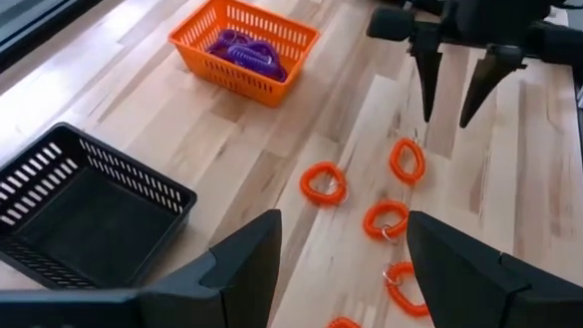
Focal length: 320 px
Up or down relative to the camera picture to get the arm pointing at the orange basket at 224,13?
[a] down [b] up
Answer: [b]
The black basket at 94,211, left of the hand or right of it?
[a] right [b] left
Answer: [b]
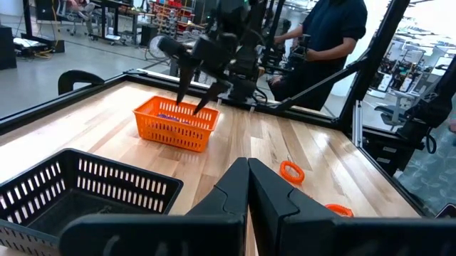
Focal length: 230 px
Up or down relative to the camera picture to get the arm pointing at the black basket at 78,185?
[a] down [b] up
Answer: [a]
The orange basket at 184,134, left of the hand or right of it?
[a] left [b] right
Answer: [a]
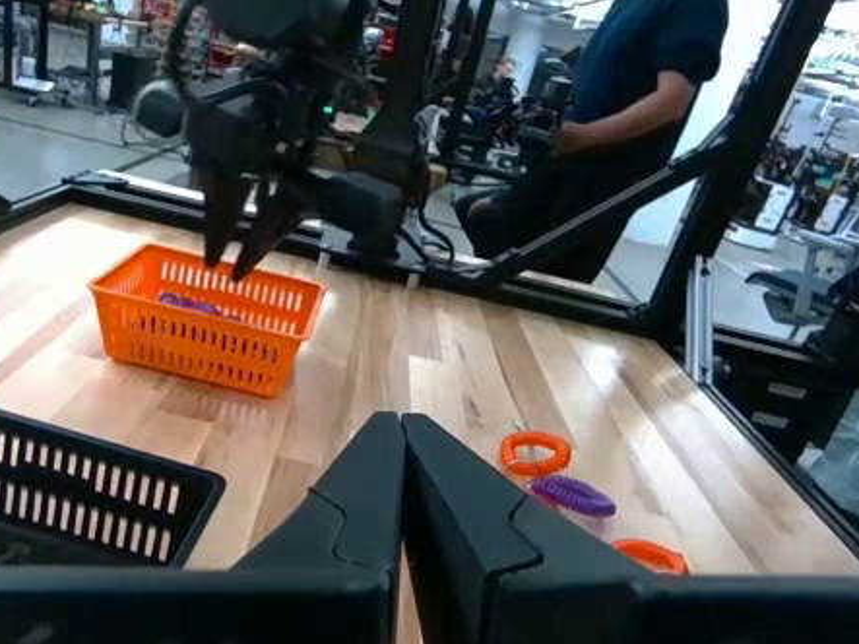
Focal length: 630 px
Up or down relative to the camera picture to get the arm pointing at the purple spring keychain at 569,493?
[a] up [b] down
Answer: [b]
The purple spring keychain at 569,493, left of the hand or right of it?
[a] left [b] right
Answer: [b]
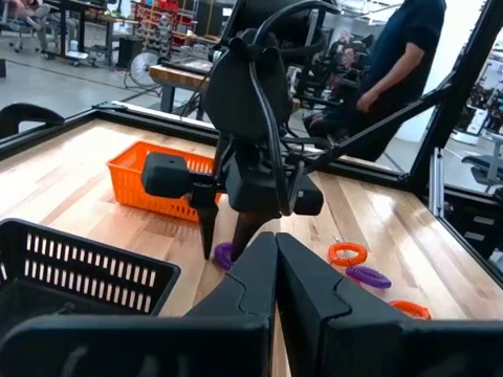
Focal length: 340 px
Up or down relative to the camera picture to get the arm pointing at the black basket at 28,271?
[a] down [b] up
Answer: [a]
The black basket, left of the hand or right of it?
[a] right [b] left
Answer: [b]
